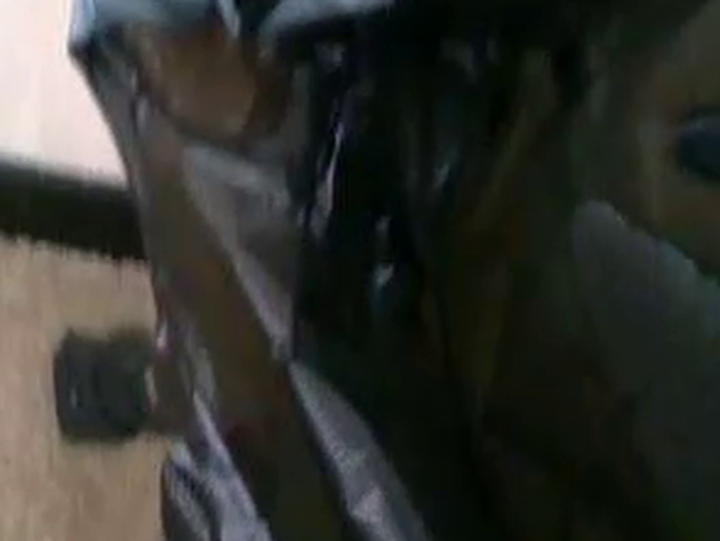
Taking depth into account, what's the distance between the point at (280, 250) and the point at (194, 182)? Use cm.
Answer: around 2.7 centimeters
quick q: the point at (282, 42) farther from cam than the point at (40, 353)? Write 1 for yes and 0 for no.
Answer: 0
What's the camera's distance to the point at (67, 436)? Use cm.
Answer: around 45.1 centimeters
